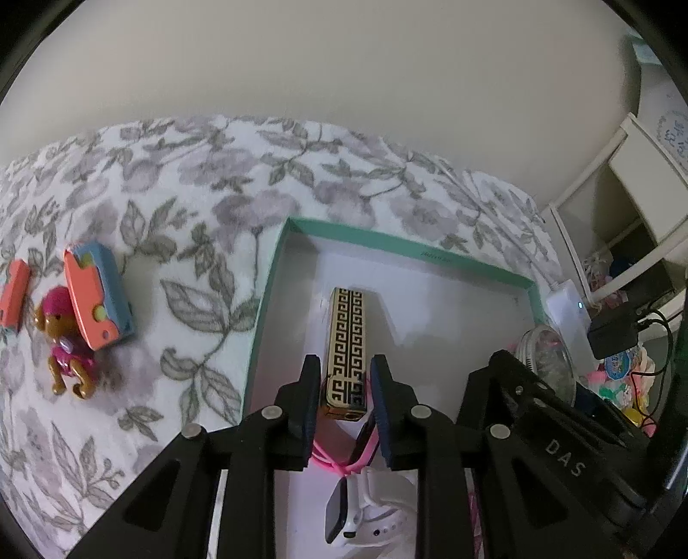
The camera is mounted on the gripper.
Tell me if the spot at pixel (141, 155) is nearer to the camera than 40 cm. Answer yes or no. Yes.
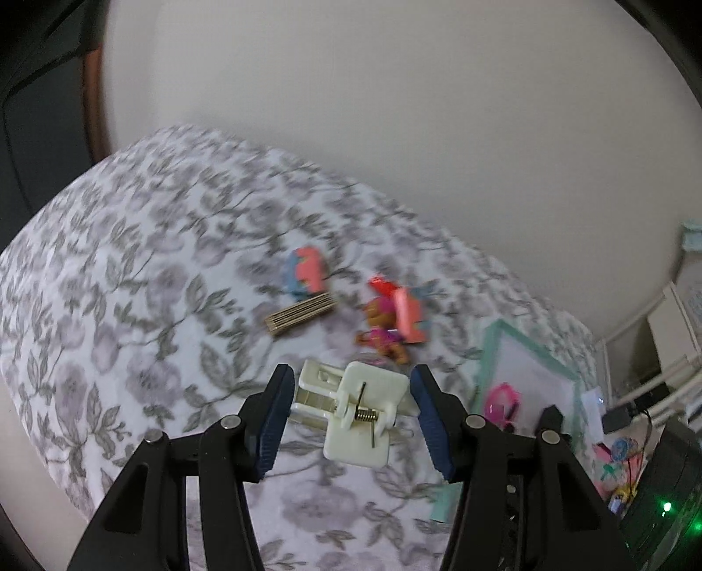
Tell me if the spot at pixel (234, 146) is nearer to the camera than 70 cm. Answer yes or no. Yes.
